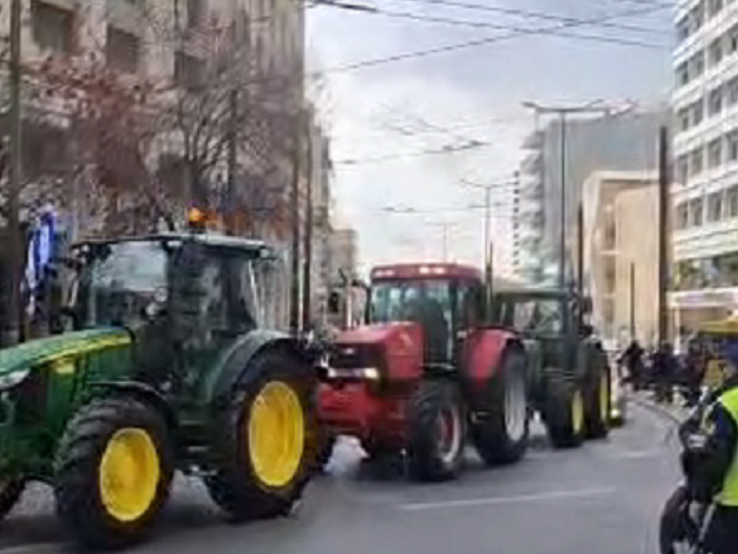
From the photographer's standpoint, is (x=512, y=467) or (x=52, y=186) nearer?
(x=512, y=467)

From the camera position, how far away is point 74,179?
28647mm

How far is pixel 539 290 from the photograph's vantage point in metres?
21.4

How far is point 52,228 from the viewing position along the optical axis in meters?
20.6

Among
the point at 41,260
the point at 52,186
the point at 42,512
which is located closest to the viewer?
the point at 42,512

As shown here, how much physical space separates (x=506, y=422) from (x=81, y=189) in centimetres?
1353

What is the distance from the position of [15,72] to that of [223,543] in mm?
12528

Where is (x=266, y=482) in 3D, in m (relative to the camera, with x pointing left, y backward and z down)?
(0.89, -12.41, 1.78)

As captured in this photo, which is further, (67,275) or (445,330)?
(445,330)

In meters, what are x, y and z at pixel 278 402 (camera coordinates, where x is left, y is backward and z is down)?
(0.82, -12.78, 1.12)

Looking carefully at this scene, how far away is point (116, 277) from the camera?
39.9 feet

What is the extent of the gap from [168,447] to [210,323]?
1.67 metres

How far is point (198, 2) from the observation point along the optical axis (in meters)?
45.4

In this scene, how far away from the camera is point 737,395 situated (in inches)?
311

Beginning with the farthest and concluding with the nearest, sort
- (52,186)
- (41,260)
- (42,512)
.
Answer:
(52,186) → (41,260) → (42,512)

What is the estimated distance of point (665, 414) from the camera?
3385 centimetres

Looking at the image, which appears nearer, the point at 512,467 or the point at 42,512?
the point at 42,512

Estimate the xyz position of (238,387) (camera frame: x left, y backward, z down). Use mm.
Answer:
(1107, -12050, 929)

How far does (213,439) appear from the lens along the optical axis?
11.9m

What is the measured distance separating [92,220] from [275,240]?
40.4 feet

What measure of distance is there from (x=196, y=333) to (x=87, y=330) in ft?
3.05

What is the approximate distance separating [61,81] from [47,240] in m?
10.5

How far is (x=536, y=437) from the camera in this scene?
2398 cm
